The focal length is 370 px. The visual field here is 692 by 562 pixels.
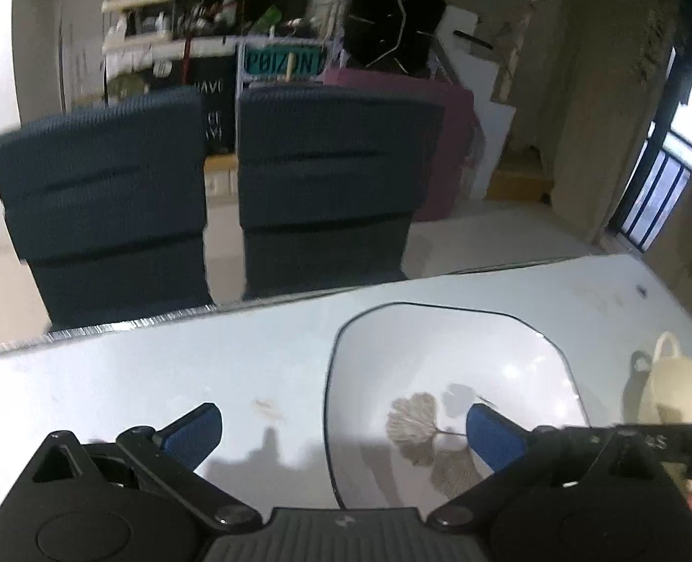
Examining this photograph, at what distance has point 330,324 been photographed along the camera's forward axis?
299 millimetres

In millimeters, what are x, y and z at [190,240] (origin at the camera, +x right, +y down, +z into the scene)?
(-270, -75, 608)

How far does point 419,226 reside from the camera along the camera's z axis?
1867mm

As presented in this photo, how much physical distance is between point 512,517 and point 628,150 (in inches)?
101.79

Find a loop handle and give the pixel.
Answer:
[658, 348]

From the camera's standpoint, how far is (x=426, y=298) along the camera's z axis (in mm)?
341

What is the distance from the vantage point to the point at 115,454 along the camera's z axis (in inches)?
2.96

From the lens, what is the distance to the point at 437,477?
8.31 inches

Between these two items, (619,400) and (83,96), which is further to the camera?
(83,96)

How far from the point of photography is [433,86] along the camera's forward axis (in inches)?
56.80

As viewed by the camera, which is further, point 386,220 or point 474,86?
point 474,86

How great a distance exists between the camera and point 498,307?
349mm

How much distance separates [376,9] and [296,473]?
64.34 inches

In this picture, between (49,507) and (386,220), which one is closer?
(49,507)

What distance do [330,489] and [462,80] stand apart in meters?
1.928

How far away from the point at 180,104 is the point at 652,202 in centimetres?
260.0

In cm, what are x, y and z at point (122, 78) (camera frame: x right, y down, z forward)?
(-90.9, -87.3, 117.2)

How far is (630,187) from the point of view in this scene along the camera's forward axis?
6.277 feet
